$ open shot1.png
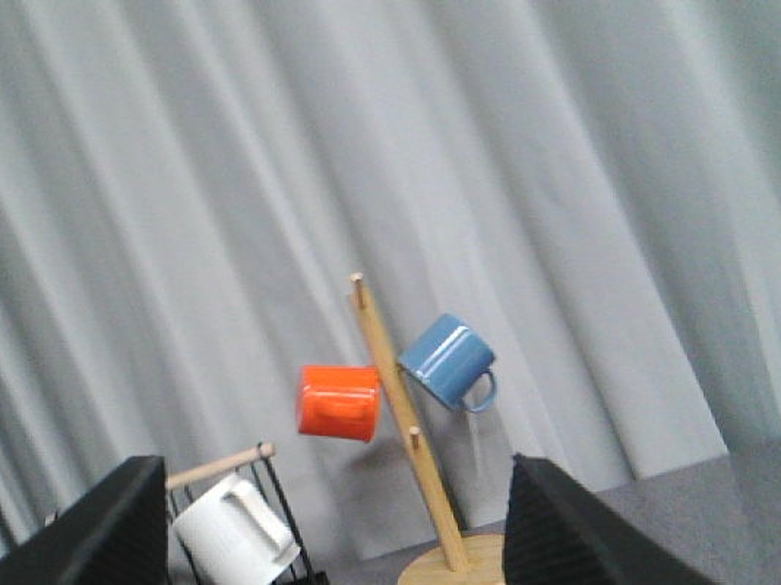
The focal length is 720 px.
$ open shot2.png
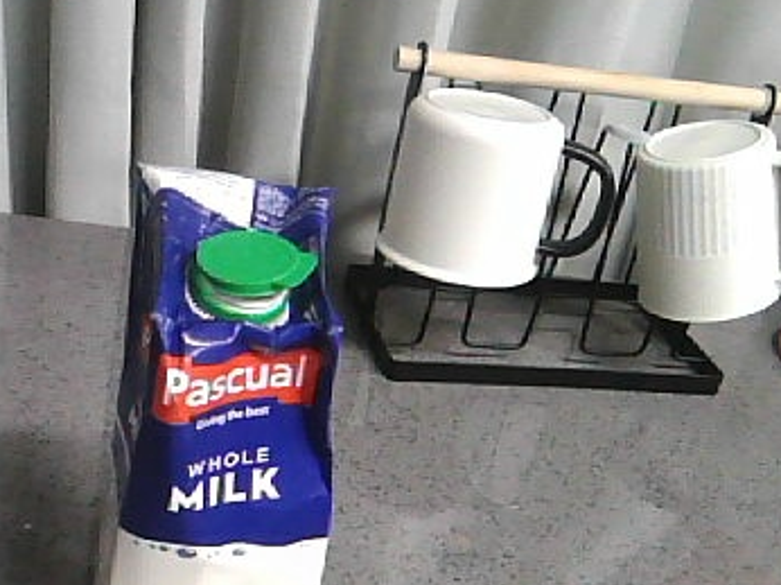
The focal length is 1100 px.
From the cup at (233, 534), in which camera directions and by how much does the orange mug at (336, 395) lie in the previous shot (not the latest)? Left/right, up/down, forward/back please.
right: 9.6 centimeters, up: 12.7 centimeters, forward: 0.9 centimeters
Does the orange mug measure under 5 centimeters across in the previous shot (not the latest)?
no
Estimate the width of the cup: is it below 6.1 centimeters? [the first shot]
no
